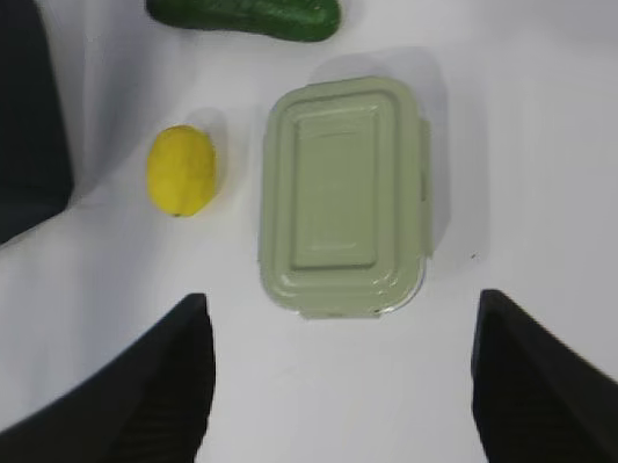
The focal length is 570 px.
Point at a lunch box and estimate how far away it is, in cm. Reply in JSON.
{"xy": [342, 197], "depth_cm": 33.6}
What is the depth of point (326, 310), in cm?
33.4
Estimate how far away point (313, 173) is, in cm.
34.5
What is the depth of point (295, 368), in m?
0.389
